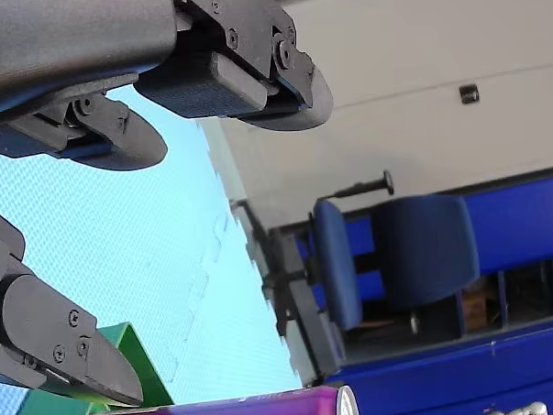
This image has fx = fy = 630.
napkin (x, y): not in view
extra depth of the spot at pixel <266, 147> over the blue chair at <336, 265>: 47 cm
